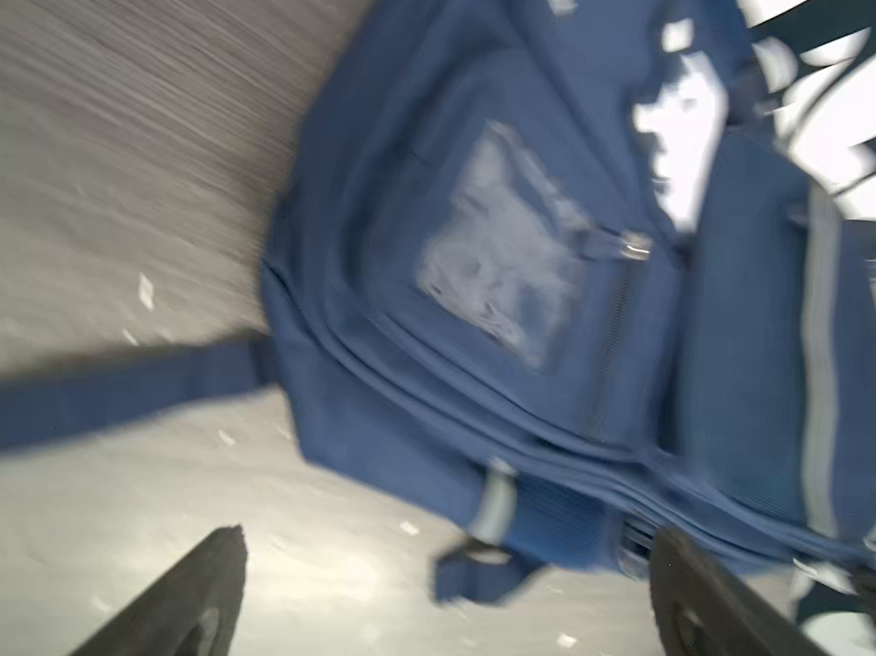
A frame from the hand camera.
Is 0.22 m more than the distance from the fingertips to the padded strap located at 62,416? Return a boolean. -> true
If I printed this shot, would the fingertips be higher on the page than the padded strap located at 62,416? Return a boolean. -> false
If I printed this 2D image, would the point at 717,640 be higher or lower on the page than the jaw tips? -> lower
